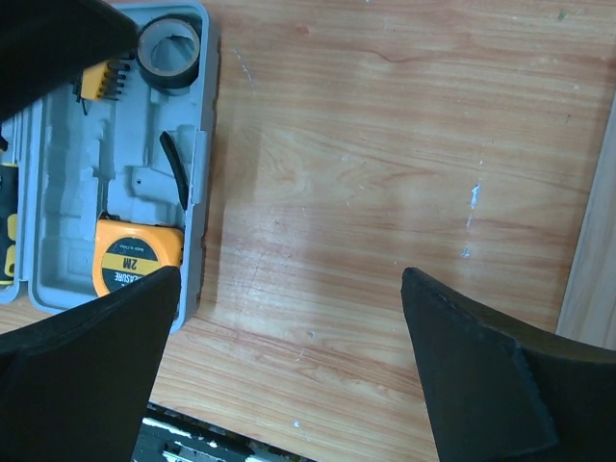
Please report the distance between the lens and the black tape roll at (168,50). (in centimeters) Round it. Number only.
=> 23
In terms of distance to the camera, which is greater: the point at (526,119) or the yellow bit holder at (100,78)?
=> yellow bit holder at (100,78)
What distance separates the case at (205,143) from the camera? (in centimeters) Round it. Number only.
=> 23
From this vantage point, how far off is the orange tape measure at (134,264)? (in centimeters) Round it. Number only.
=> 23
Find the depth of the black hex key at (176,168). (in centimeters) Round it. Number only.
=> 23
